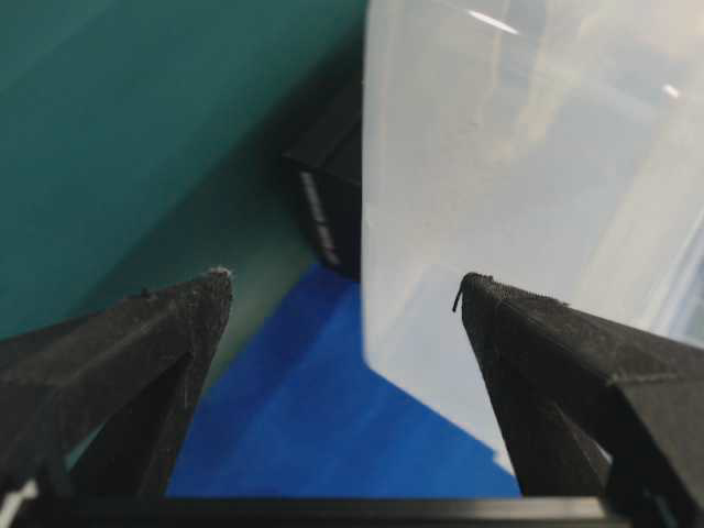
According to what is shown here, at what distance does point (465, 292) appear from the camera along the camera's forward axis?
6.49 inches

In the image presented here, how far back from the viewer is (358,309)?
37.6 cm

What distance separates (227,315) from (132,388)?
5.5 cm

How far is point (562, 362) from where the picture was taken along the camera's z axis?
0.351 feet

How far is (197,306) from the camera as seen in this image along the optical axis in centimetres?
14.0

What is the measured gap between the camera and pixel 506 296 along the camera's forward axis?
0.453 ft

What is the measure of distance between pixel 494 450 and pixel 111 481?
22.9 cm

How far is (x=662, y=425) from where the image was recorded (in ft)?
0.287

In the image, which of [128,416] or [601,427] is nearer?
[601,427]

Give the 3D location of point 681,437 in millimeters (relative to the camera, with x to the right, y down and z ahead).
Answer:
(43, 22, 87)

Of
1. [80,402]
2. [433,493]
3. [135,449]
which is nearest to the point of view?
[80,402]

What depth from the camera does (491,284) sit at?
15.0 cm

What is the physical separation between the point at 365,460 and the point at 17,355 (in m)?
0.249

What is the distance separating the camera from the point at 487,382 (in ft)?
0.488

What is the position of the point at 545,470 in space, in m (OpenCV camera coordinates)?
(0.036, 0.037, 0.124)

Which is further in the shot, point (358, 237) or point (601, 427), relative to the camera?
point (358, 237)

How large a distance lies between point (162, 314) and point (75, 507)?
0.132 ft

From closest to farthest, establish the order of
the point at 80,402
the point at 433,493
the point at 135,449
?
the point at 80,402, the point at 135,449, the point at 433,493

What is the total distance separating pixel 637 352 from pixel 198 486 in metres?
0.272

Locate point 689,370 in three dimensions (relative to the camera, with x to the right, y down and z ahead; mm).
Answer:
(48, 15, 95)

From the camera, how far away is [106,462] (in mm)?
126

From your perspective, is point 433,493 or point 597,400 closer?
point 597,400
